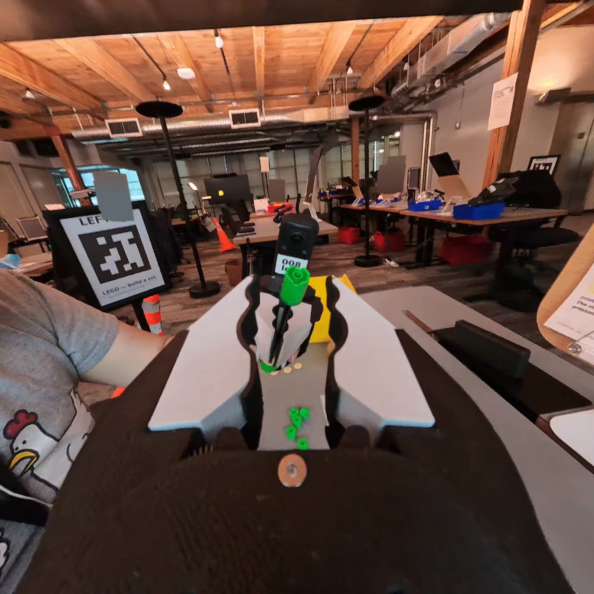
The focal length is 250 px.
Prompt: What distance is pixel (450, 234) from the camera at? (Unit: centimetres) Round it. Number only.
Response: 346

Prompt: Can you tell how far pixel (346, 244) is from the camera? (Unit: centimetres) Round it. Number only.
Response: 486

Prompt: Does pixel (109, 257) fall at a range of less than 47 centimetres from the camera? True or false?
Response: false

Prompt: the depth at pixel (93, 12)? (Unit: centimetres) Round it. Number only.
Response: 203

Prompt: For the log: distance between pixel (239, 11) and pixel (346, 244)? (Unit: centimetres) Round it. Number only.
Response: 342

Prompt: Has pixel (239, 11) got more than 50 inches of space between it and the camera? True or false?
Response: true

